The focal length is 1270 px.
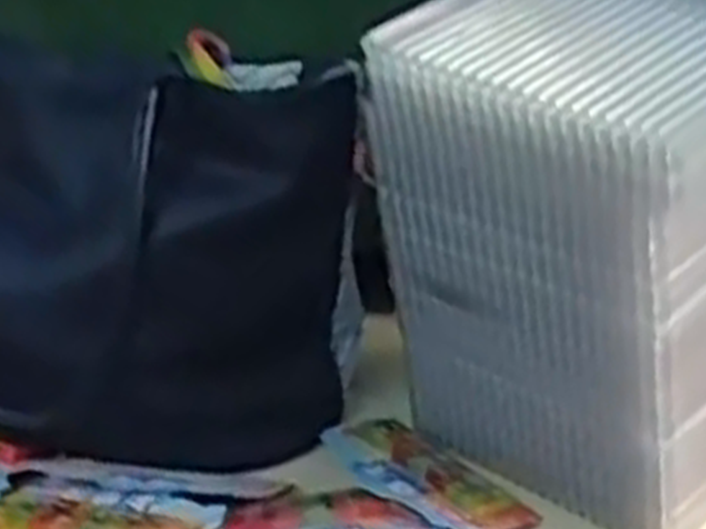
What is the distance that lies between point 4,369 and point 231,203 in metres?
0.166

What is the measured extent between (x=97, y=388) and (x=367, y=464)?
15.9cm

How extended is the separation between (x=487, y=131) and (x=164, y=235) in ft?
0.642

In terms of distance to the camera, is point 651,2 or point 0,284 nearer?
point 651,2

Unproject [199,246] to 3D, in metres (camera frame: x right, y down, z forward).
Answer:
(-0.081, -0.009, 0.706)

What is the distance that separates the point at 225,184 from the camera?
718 mm

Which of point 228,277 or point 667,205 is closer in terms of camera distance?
point 667,205

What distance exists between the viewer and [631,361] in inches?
24.35

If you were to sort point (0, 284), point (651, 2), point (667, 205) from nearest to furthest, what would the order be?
point (667, 205), point (651, 2), point (0, 284)

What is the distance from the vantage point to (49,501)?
2.359 feet

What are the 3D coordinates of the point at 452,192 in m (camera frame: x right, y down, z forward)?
(0.052, -0.037, 0.664)

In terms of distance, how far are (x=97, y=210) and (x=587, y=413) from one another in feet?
0.946

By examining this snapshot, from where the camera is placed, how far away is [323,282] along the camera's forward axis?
748mm

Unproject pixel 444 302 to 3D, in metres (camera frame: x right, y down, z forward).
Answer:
(0.052, 0.021, 0.717)

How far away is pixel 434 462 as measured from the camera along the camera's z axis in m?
0.749

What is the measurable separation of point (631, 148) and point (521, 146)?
0.227 feet

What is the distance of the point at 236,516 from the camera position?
708 millimetres

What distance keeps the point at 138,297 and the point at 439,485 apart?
0.198 metres

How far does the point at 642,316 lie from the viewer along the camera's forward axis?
0.598 metres

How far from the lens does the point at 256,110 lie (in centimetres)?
71.0

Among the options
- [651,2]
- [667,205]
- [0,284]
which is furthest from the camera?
[0,284]

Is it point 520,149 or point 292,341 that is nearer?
point 520,149

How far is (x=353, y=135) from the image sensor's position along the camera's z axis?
0.719 m
